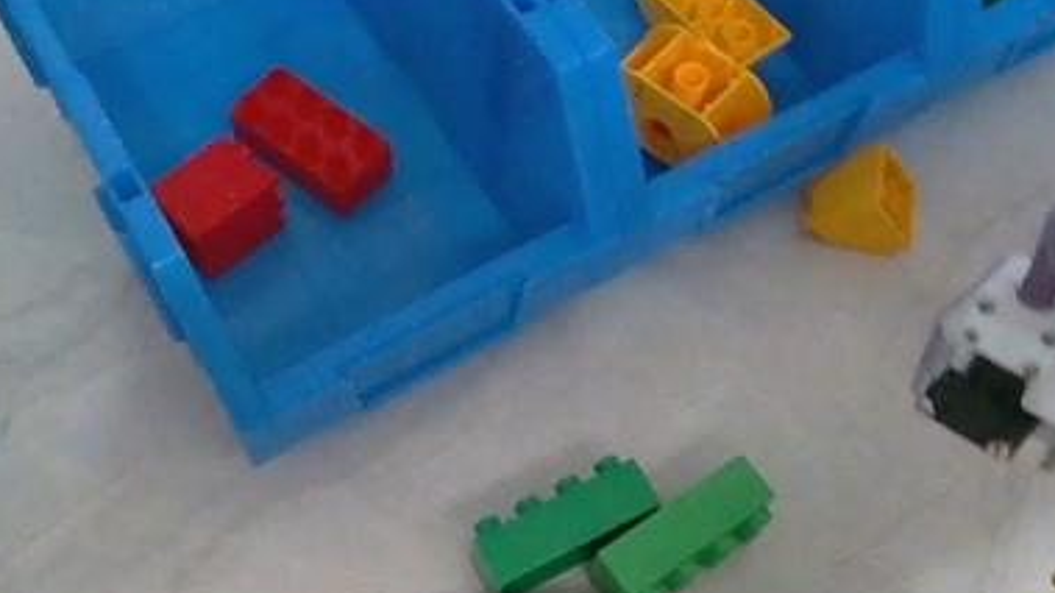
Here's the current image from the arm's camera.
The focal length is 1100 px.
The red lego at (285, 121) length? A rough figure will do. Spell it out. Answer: sixty-seven millimetres
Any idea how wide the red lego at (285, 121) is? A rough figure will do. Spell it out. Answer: thirty-four millimetres
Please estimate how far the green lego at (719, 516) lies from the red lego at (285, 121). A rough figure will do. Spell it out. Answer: two hundred thirty-five millimetres
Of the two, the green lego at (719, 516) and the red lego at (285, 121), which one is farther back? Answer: the red lego
